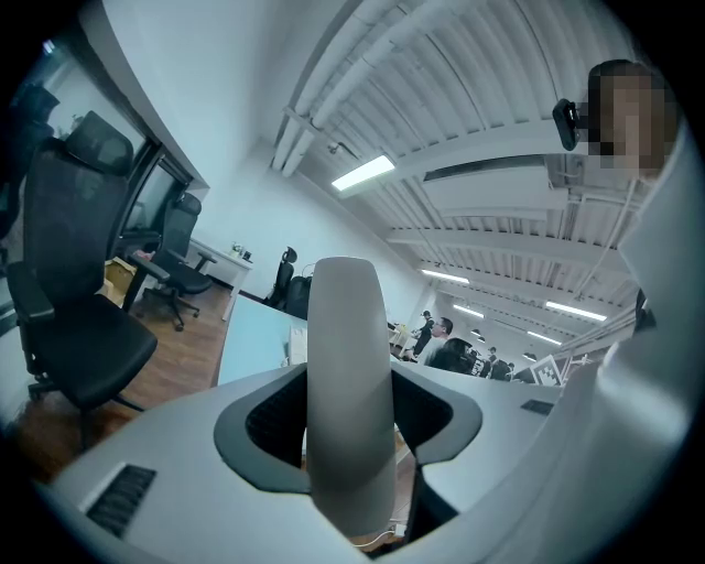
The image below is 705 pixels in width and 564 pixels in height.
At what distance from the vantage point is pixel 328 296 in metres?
0.108

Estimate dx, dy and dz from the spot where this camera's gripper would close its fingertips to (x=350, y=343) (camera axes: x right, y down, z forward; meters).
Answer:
(-0.008, -0.015, -0.010)

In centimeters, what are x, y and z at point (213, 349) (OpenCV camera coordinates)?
(-120.5, 59.9, 115.6)

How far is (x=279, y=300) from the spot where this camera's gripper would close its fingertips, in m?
1.944

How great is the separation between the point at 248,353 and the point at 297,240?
8.965 feet

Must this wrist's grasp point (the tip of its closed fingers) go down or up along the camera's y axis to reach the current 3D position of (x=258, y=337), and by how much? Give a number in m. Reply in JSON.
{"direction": "down", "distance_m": 0.151}

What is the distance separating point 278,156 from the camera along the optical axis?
210.4 cm

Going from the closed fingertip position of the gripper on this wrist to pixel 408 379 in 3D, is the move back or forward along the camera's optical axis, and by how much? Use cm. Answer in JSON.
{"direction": "back", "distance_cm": 2.9}

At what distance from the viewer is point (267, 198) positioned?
2.477 metres

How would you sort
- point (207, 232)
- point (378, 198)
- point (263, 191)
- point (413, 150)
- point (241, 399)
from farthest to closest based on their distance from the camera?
point (378, 198)
point (263, 191)
point (207, 232)
point (413, 150)
point (241, 399)

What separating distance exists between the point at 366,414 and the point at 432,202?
8.717ft

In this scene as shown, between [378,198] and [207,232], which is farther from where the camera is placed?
[378,198]

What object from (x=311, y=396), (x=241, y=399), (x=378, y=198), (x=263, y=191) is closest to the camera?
(x=241, y=399)

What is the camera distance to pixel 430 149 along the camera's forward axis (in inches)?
59.70

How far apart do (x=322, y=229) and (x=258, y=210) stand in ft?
3.948

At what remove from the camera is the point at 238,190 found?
215.6 centimetres

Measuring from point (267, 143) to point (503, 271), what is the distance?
18.277 ft

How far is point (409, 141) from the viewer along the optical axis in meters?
1.629

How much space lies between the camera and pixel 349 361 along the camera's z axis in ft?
0.316

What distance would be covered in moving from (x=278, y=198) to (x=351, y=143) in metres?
1.504

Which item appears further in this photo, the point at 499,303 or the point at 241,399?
the point at 499,303

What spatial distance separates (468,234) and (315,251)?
2890 millimetres

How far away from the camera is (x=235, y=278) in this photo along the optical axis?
2512mm

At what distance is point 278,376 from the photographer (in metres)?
0.085

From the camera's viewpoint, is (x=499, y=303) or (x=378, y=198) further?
(x=499, y=303)

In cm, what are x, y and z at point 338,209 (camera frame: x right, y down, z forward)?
(-24.3, -146.5, 322.7)

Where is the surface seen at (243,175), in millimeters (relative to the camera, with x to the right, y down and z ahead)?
(-1707, -1702, 2135)
